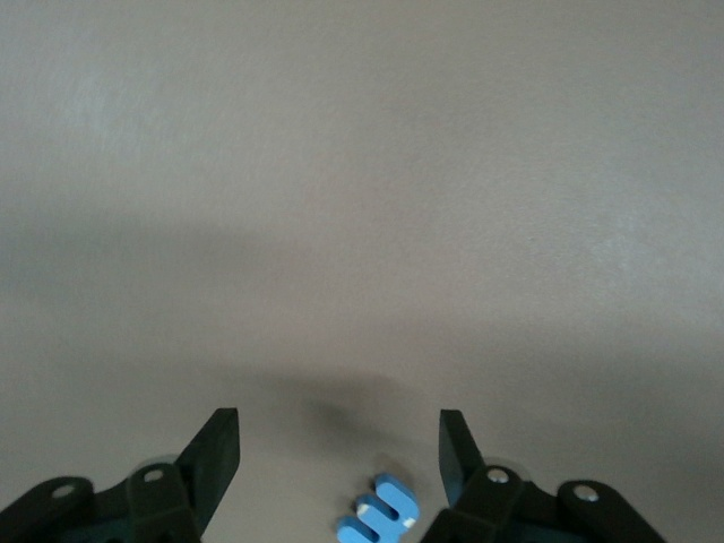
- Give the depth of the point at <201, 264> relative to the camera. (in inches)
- The point at <201, 264> sits about 7.5 inches away.
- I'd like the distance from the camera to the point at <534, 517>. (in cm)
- 10.2 centimeters, roughly.
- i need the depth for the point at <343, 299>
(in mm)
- The depth is 193 millimeters.
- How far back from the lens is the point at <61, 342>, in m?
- The point at <61, 342> sits about 0.195 meters away.
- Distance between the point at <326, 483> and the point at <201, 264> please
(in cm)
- Estimated: 11.5 centimeters.
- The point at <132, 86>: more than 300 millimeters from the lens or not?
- No
